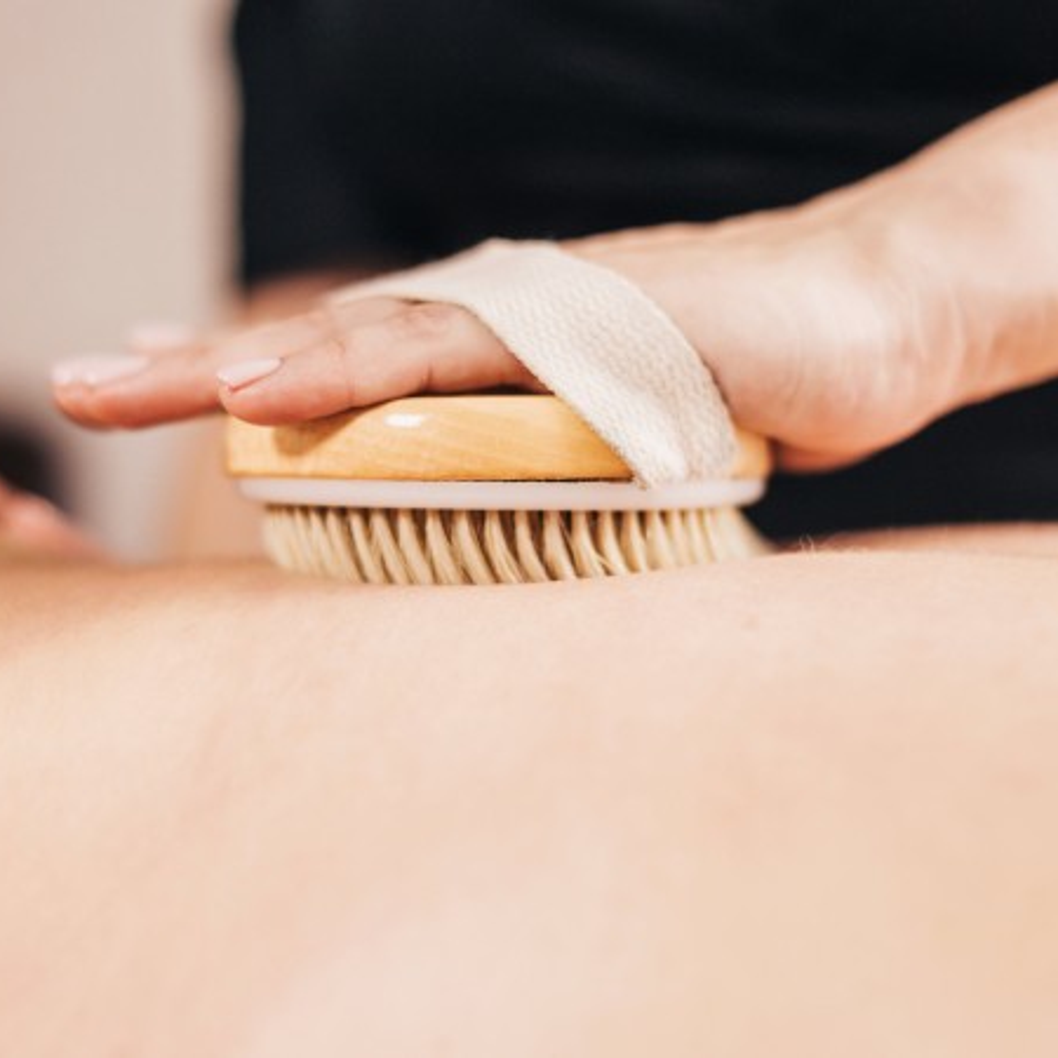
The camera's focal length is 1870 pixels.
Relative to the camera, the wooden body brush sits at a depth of 378 mm.
